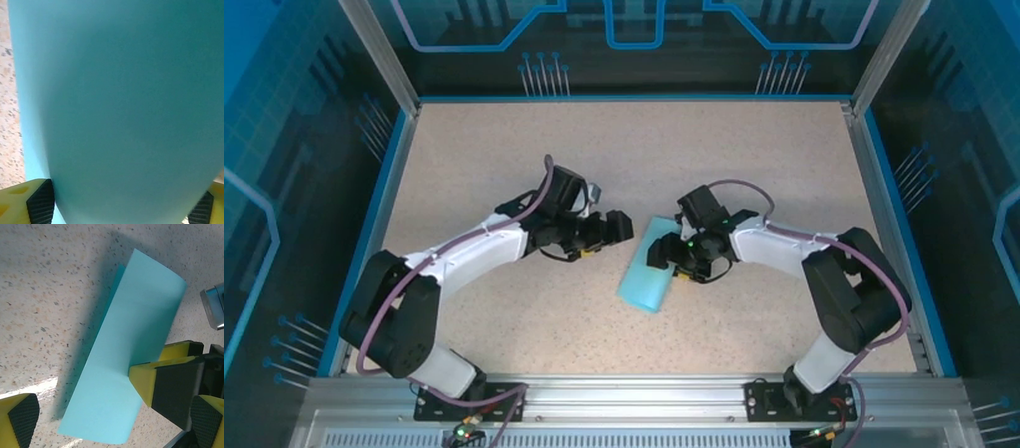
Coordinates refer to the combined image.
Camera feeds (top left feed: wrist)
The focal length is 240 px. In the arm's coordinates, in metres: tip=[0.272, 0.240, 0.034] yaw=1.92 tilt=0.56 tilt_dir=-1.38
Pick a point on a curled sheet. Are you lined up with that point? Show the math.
Curled sheet: at (151, 76)
Where the gripper would land: (119, 189)
Error right in the picture ≈ 0.009 m
Error up in the picture ≈ 0.047 m
Picture right, in the arm's axes = (cos(yaw), sin(yaw)) = (cos(1.92), sin(1.92)) = (-0.342, 0.940)
Picture up, in the arm's axes = (-sin(yaw), cos(yaw)) = (-0.940, -0.342)
Move = error right × picture right + error up × picture up = 0.009 × (-0.342, 0.940) + 0.047 × (-0.940, -0.342) = (-0.047, -0.008) m
Target = tip + move = (0.272, 0.240) + (-0.047, -0.008) = (0.225, 0.232) m
Distance to move = √((-0.047)² + (-0.008)²) = 0.048 m
Lined up (within 0.02 m)? 0.048 ≥ 0.02, so no
